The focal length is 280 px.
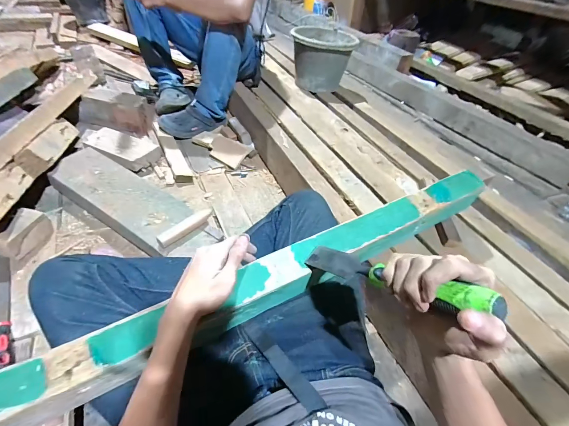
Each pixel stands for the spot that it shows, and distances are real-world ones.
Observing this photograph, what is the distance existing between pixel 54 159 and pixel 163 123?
39.6 centimetres

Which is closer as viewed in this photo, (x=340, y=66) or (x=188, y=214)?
(x=188, y=214)

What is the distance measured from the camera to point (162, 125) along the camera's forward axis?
110.4 cm

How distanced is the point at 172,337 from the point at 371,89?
1866 mm

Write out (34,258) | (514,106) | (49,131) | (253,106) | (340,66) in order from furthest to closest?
1. (514,106)
2. (340,66)
3. (253,106)
4. (49,131)
5. (34,258)

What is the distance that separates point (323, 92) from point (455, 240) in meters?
0.964

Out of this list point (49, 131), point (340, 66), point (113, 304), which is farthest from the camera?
point (340, 66)

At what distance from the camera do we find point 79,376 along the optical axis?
32.3 centimetres

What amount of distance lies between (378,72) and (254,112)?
1.089m

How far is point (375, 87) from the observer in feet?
5.876

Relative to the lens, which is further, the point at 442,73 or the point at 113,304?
the point at 442,73

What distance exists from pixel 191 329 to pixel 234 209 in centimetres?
57.0

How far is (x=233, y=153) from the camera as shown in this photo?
103.8 cm

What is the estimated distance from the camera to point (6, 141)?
2.527 ft

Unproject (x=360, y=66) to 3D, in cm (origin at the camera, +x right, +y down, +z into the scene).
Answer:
(49.5, -95.1, 183.1)

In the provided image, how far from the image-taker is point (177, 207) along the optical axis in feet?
2.490

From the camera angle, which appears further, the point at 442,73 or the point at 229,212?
the point at 442,73

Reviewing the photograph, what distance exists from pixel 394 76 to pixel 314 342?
169.2 cm

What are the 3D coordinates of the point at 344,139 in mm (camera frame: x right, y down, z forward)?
(213, -260, 1004)

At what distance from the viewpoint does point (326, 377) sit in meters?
0.396

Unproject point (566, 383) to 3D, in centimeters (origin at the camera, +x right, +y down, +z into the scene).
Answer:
(46.7, 28.1, 46.6)

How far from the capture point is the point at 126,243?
761 millimetres

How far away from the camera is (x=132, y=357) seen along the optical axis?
346 mm
